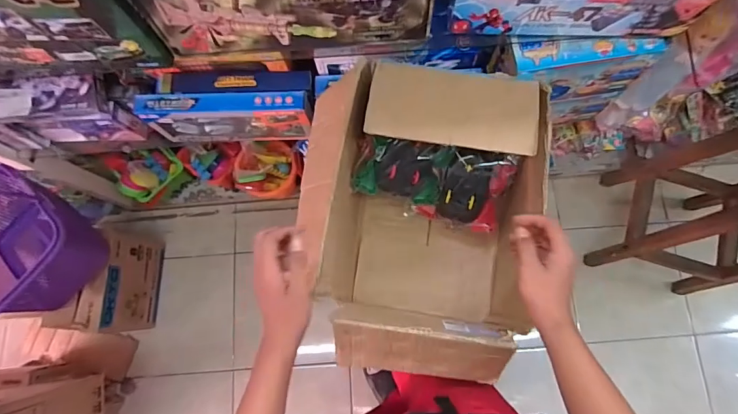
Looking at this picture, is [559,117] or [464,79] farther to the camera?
[559,117]

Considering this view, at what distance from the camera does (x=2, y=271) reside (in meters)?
1.216

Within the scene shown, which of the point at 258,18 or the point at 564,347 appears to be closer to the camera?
the point at 564,347

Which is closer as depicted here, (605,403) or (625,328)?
(605,403)

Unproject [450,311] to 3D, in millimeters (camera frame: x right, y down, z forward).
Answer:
(160, 204, 826)

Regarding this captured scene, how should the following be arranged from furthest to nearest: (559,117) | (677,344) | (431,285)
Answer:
(677,344)
(559,117)
(431,285)

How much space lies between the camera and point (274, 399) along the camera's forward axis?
489mm

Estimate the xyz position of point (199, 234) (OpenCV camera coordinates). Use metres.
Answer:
(-0.588, 0.094, 1.508)

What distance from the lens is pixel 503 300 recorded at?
813 mm

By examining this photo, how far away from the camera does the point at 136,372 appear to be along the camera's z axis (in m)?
1.451

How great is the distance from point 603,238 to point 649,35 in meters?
0.978

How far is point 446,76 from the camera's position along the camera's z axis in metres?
0.671

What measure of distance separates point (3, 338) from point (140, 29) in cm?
135.7

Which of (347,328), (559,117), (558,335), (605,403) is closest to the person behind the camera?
(605,403)

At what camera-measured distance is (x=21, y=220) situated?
1.281 m

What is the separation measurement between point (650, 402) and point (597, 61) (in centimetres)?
118.9

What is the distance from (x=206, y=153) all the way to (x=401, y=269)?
2.660ft

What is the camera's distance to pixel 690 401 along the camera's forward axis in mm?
1316

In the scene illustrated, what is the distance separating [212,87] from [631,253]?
4.097 ft

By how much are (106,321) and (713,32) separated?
1.723 m

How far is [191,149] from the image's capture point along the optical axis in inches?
52.56

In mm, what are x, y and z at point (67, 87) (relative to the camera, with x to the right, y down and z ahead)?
(-612, -244, 887)

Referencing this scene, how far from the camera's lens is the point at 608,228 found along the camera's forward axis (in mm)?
1527
